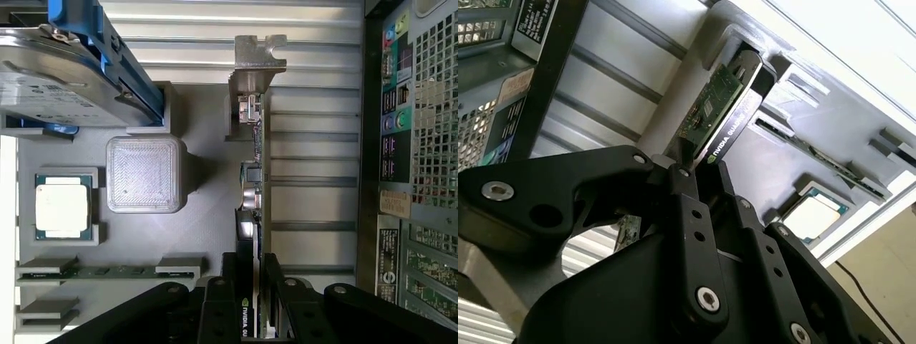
From the viewpoint of this shot, is pixel 413,328 under 2 inches away?
Answer: No
Estimate the camera's range to the processor chip near 62,207.
Answer: 9 inches
Going by depth from the camera, is pixel 220,90 the nearer one relative to the hard drive near 57,73?
Answer: No
Pixel 20,184 vs pixel 407,97, which is nearer the lens?
Answer: Pixel 407,97
Which one is closer up, the memory stick near 108,272 or pixel 249,107?
Answer: Pixel 249,107
Estimate, in the real 3D scene, the distance from the processor chip near 62,207 to the hard drive near 57,73.
Answer: 6 inches
In three-dimensional space, how far apart are pixel 277,271 and pixel 306,82?
Answer: 7 inches
